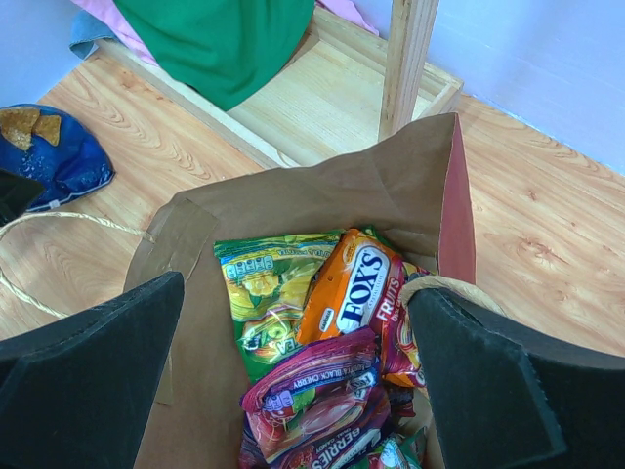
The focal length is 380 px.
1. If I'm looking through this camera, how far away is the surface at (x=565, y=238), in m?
0.451 m.
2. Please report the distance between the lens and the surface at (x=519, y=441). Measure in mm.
72 mm.
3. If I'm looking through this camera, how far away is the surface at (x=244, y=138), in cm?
49.0 cm.
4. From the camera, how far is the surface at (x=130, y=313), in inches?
4.2 in.
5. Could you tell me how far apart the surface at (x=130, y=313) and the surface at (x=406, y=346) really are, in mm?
280 mm.
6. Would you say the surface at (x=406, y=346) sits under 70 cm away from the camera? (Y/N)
Y.
